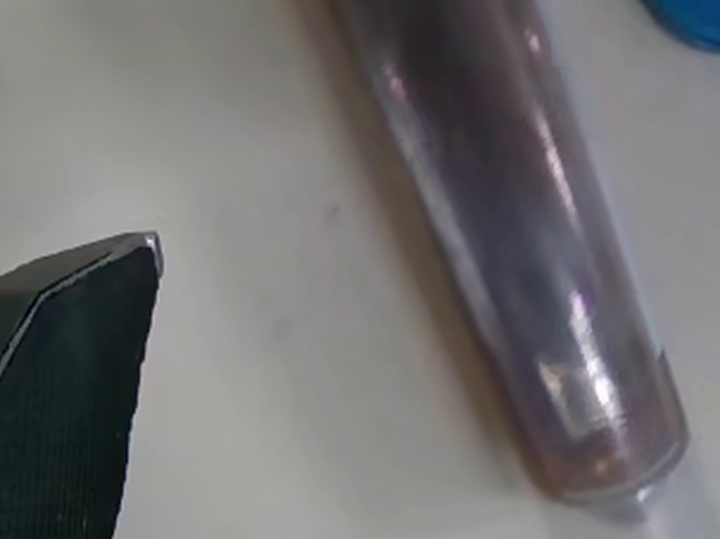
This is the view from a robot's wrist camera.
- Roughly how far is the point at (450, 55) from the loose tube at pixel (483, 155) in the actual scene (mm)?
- About 15 millimetres.
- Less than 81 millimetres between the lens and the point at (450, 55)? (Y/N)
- N.
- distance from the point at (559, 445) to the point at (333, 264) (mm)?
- About 46 millimetres.
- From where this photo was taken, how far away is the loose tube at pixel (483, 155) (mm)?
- About 129 millimetres.
